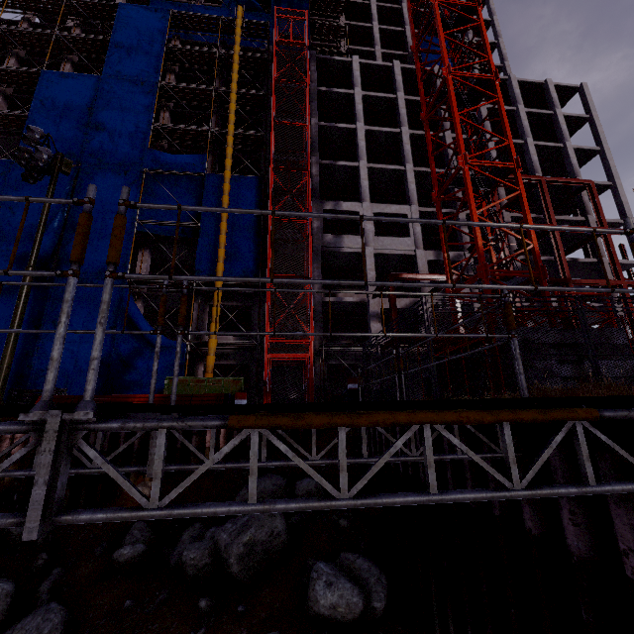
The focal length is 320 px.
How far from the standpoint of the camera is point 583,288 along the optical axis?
2293mm

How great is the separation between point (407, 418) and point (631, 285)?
28762 millimetres

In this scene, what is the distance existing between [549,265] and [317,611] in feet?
101

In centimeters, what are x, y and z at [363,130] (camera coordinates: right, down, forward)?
(395, -1602, 2720)

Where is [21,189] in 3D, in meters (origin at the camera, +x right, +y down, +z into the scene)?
(-18.54, -7.98, 19.88)

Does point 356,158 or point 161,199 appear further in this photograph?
point 356,158

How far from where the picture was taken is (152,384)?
3.12 meters

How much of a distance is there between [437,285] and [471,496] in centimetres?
128

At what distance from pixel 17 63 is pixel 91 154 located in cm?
1315

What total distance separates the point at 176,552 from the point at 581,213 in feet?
121

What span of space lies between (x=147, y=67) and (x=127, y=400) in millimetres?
25820

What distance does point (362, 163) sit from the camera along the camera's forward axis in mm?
26156

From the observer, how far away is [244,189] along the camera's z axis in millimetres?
22094

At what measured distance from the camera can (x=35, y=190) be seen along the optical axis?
19938mm

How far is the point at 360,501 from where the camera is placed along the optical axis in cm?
171

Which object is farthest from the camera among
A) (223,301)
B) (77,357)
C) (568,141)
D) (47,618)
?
(568,141)

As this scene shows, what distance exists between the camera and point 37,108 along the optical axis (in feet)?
72.1

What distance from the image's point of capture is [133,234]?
2017cm

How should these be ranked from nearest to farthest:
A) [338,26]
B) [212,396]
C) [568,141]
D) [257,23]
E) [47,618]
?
[47,618]
[212,396]
[257,23]
[568,141]
[338,26]

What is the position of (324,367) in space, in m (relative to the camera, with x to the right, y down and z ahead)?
(0.50, 3.34, 21.16)

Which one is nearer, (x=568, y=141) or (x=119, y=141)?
(x=119, y=141)

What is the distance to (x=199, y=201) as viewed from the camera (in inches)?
867

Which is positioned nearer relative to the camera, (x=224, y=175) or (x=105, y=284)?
(x=105, y=284)
